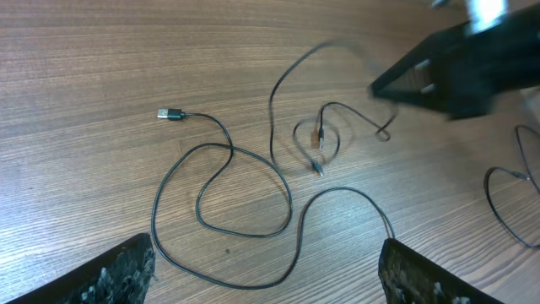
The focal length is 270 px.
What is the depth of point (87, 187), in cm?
30.1
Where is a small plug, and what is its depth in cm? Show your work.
Pixel: (173, 114)
Edges: (157, 114), (186, 114)
Apparent span = 186 - 157 = 29 px
Actual span: about 3.6 cm
Depth = focal length * actual span / apparent span = 270 * 3.6 / 29 = 33.5 cm
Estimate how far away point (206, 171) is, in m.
0.358
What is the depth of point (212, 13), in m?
0.449
